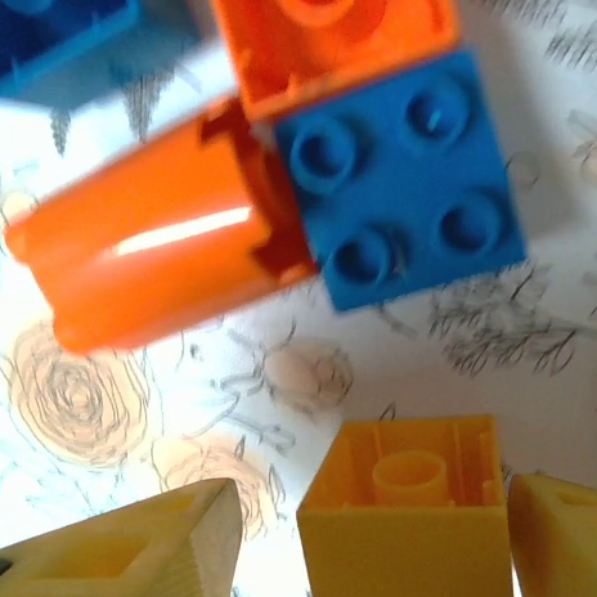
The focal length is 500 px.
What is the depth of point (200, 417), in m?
0.113
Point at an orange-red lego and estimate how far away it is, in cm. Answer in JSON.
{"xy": [182, 232], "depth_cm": 7.0}
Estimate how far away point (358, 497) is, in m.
0.094
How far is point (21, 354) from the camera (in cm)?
11.8
